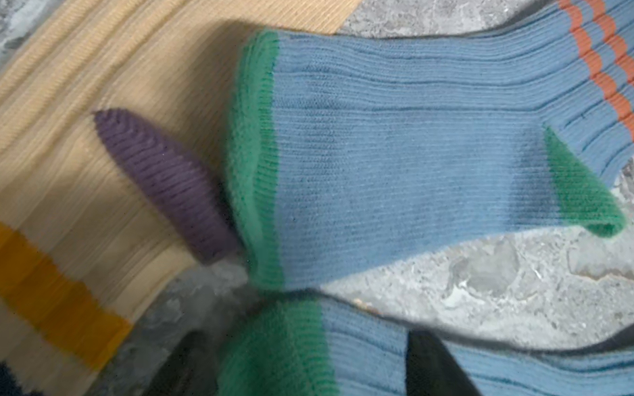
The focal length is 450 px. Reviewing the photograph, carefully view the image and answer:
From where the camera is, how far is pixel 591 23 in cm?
19.5

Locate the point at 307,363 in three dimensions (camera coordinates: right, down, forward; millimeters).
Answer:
(-3, 41, 136)

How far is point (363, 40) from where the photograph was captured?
0.523ft

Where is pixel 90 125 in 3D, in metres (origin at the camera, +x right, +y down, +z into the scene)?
(-0.066, -0.021, 0.131)

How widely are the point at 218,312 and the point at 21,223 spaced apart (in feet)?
0.20

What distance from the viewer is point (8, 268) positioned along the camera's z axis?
0.12 metres

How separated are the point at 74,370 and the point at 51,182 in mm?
47

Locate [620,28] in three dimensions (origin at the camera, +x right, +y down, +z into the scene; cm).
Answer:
(14.1, -7.4, 20.1)

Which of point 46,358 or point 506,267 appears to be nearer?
point 46,358

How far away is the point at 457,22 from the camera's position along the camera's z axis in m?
0.18

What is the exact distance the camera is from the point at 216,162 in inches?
5.70

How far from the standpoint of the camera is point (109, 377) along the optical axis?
0.438ft

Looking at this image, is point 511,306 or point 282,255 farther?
point 511,306

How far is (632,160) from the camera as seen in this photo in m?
0.21

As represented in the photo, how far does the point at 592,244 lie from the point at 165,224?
0.17 metres

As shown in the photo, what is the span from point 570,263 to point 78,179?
18.1cm

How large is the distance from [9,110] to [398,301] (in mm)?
132

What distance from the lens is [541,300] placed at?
0.18 meters

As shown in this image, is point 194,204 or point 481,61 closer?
point 194,204

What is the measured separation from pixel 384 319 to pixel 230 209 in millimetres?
62

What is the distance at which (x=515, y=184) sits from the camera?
176mm
